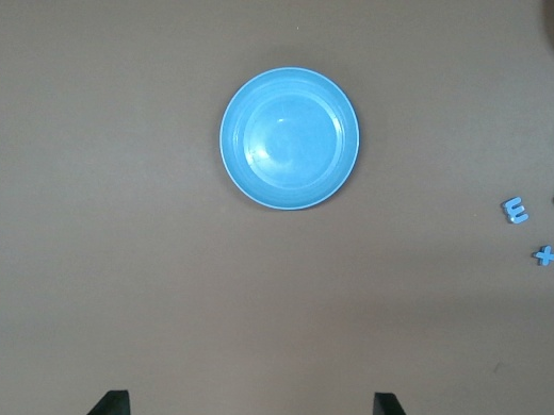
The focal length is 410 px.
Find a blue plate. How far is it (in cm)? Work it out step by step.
Pixel: (289, 135)
Edges: (289, 67), (289, 209)
Span in pixels = 209 − 67 = 142 px
Actual span ≈ 20.1 cm
Depth = focal length × actual span ÷ span in pixels = 410 × 20.1 ÷ 142 = 58.0 cm
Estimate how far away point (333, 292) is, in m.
0.647
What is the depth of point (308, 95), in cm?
59.8
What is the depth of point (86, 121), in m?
0.624
